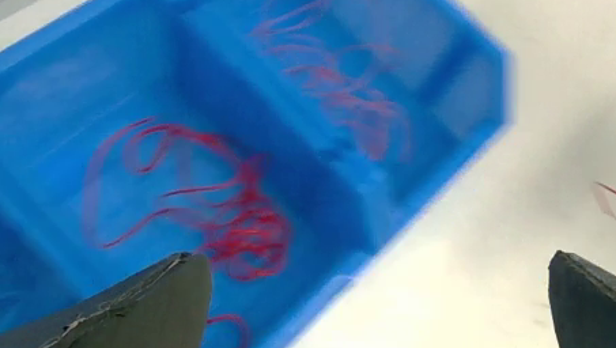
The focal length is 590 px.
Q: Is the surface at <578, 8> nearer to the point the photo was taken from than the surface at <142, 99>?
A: No
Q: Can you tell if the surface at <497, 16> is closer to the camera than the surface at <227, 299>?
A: No
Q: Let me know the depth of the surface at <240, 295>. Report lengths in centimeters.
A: 43.8 centimeters
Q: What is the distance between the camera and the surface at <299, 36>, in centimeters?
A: 52.2 centimeters
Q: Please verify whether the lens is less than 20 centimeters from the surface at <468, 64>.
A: No
